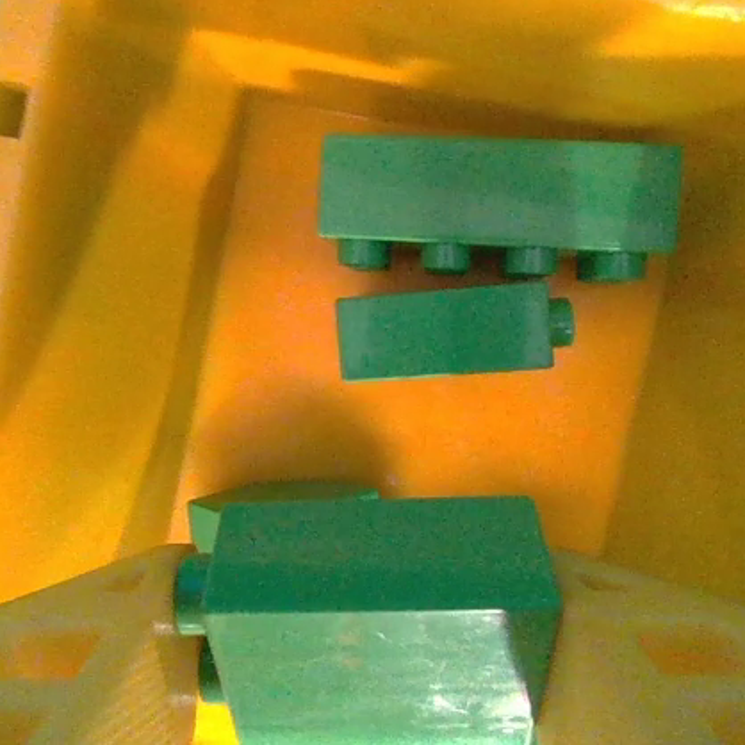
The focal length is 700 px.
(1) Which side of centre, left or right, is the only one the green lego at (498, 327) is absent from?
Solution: left
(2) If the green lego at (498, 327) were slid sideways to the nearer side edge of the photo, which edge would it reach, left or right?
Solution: right
